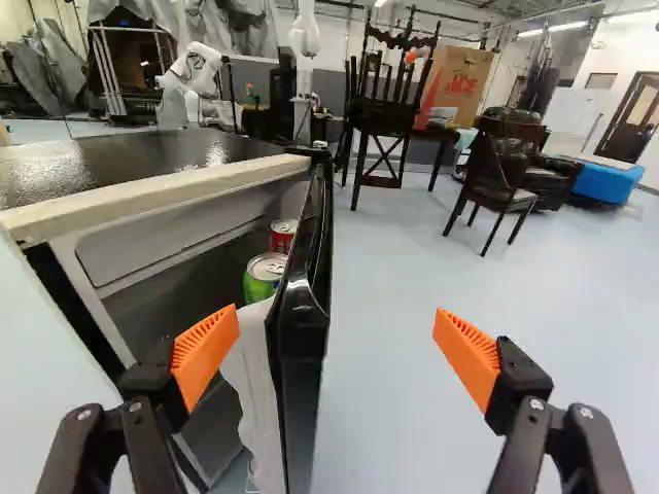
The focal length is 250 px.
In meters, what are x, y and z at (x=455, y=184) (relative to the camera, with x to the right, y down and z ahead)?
(1.668, -1.032, 3.539)

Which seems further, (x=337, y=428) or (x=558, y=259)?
(x=558, y=259)

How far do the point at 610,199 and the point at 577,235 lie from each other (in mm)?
1346

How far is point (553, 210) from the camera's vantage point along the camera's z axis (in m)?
2.842

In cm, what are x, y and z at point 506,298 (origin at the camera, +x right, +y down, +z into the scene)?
(100.2, 25.7, 147.7)

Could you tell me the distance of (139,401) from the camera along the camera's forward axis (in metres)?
0.097

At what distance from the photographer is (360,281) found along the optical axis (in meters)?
1.467

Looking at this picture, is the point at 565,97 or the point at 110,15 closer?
the point at 110,15

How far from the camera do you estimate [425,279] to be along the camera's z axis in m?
1.552

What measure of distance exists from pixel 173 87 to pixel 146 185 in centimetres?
237.9

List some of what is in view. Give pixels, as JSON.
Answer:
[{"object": "green can", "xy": [263, 280]}, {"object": "door", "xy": [301, 309]}]

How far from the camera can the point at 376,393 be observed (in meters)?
0.916

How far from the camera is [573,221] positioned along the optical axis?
2.782 metres

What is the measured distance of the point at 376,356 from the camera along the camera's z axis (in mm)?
1050

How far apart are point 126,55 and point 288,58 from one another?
3.645m

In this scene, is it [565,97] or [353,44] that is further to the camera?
[353,44]

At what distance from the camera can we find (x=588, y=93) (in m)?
5.112

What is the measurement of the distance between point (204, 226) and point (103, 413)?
1.225 ft
